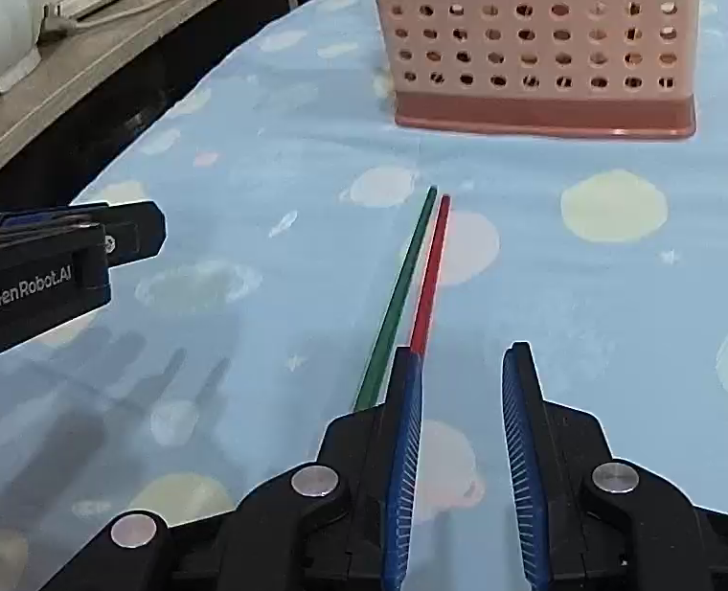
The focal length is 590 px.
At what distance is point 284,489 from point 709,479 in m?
0.156

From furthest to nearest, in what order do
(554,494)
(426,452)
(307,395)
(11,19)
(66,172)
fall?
1. (66,172)
2. (11,19)
3. (307,395)
4. (426,452)
5. (554,494)

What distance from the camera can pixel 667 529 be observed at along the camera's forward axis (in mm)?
65

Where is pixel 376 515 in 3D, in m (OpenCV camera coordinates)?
(0.001, 0.031, 0.079)

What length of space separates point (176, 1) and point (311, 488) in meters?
0.556

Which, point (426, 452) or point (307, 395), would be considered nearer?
point (426, 452)

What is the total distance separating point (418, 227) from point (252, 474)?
14.3 centimetres

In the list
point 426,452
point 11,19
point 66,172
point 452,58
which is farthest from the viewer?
point 66,172

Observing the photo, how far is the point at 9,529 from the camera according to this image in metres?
0.221

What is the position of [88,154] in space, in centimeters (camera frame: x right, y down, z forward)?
(-33.5, -15.5, 64.4)

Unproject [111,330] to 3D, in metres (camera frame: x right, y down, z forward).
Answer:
(-0.134, 0.022, 0.295)

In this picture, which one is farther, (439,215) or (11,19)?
(11,19)

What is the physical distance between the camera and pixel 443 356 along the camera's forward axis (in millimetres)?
235

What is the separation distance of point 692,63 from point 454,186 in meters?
0.146

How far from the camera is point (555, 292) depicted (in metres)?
0.242

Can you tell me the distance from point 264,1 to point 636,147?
0.577 m

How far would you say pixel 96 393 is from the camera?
26.7cm

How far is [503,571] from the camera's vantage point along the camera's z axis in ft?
0.560

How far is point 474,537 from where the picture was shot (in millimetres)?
181

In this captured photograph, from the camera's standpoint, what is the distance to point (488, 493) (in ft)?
0.626

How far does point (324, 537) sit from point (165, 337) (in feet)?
0.739

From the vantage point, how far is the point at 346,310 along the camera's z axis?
0.265 meters

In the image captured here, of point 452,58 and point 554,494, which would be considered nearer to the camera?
point 554,494
